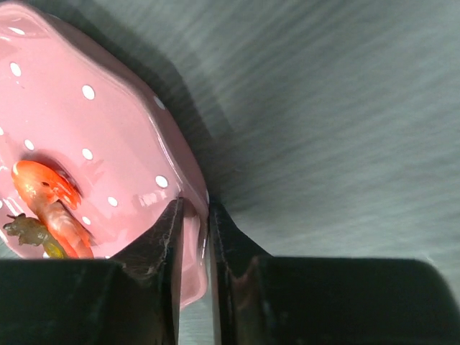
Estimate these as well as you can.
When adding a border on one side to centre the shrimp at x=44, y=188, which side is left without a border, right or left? right
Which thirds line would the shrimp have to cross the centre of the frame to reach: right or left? right
